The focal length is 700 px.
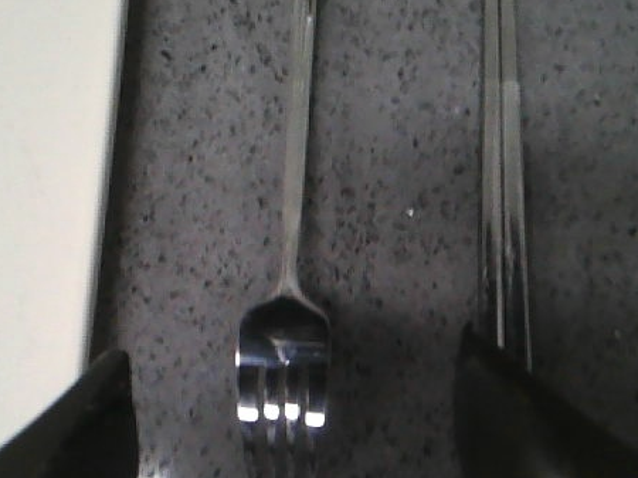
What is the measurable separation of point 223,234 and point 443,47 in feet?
0.276

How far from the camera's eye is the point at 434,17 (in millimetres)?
206

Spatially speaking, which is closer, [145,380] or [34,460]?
[34,460]

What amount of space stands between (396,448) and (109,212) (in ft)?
0.337

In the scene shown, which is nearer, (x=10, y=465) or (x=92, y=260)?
(x=10, y=465)

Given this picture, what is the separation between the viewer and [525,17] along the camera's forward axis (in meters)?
0.205

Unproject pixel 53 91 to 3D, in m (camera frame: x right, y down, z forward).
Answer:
(-0.080, -0.044, 0.206)

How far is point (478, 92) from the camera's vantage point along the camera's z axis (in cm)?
20.2

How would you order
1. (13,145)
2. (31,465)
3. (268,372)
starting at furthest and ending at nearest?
(13,145)
(268,372)
(31,465)

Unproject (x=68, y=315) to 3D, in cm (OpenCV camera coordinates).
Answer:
(-6.9, 2.1, 19.2)

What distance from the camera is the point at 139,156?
202 mm

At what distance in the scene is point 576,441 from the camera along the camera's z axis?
3.31 inches

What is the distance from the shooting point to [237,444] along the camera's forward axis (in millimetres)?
188

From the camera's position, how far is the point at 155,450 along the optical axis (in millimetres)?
188

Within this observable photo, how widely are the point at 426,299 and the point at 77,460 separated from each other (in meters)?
0.122

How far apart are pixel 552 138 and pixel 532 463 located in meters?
0.131

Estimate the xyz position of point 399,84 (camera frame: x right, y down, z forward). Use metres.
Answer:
(0.023, -0.045, 0.203)

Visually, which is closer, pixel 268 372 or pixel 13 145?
pixel 268 372

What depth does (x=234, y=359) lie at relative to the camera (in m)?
0.192

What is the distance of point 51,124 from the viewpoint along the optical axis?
0.668ft

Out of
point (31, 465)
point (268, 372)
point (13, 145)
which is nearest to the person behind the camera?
point (31, 465)

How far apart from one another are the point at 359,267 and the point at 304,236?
18 mm

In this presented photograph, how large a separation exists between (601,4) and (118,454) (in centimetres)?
18.0
